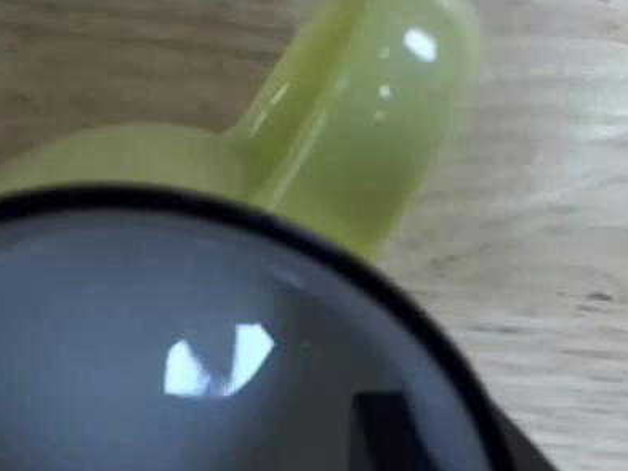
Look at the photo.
**How much greater is the camera distance to the spot at pixel (x=250, y=31) than to the yellow mug seen at (x=95, y=412)? (Unit: mm) Write numbers in words.**
forty-five millimetres

**Report the depth value at the spot at pixel (x=245, y=311). (Unit: mm) Write numbers in words.**
one hundred ninety-one millimetres

**What distance separates the spot at pixel (x=540, y=263) from the camera? (Unit: mm) Write numbers in words.**
two hundred forty-six millimetres

**Give the depth of the spot at pixel (x=71, y=404) relative to the camera. (Unit: mm) Write numbers in words.**
one hundred ninety millimetres

**Measure the yellow mug seen at (x=95, y=412) to the spot at pixel (x=434, y=258), straight line. (Unit: mm) Write numbers in words.**
eighty-four millimetres

**Estimate the distance from the camera to the spot at pixel (x=193, y=149). (Unit: mm) Write numbers in words.**
two hundred twenty-two millimetres

**how far away is the spot at pixel (x=250, y=31) from the spot at pixel (x=540, y=263)
(Unit: mm) Write numbers in words.**
seventy-five millimetres

**Compute the norm of the vector from the spot at pixel (x=478, y=173) to the spot at pixel (x=245, y=311). (Unit: mm) Write numbers in words.**
seventy-two millimetres

